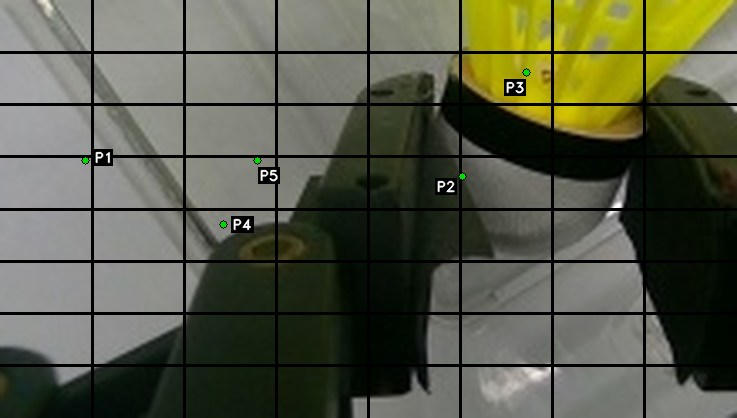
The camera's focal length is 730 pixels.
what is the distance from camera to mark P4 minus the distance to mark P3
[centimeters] Around 5.8 centimeters
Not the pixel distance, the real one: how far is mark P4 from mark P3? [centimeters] Around 7.8 centimeters
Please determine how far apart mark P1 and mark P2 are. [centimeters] Around 8.1 centimeters
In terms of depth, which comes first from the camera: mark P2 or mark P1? Mark P2
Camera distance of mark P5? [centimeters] Around 14.7 centimeters
